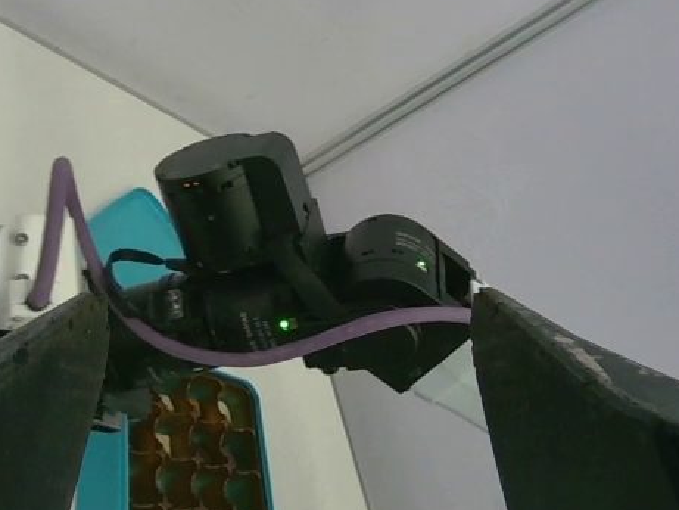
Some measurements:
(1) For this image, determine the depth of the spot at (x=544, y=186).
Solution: about 935 mm
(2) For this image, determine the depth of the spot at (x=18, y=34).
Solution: about 685 mm
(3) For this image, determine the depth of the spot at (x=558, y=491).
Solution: about 104 mm
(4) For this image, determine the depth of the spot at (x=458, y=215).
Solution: about 992 mm
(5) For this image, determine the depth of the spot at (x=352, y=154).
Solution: about 1119 mm
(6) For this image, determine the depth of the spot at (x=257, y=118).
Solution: about 1001 mm
